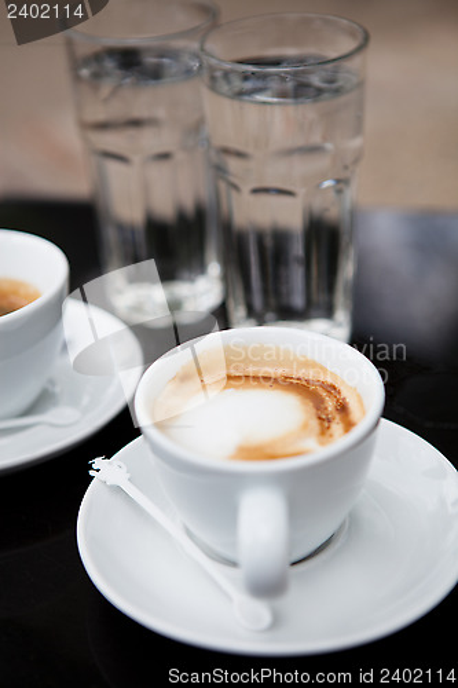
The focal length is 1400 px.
**Question:** What would a ruler say the cup rim at [264, 464] is, lengthwise (centimetres)?
**Answer:** Around 8.2 cm, longest side.

**Question:** I'm curious how wide the glass of water at [286, 163] is. [centimetres]
**Answer:** I'd put it at 6.8 cm.

**Question:** depth of the cappuccino in cup at [262, 443]
[centimetres]
**Answer:** It's roughly 50.4 cm from the lens.

**Question:** Given the glass of water at [286, 163] and the cup rim at [264, 464], return the one closer to the camera.
**Answer:** The cup rim.

**Question:** The cappuccino in cup at [262, 443] width (centimetres)?
**Answer:** About 8.1 cm, judging by the image.

**Question:** Does the white ceramic cup at [264, 487] measure less than 20 cm from side to side?
**Answer:** Yes

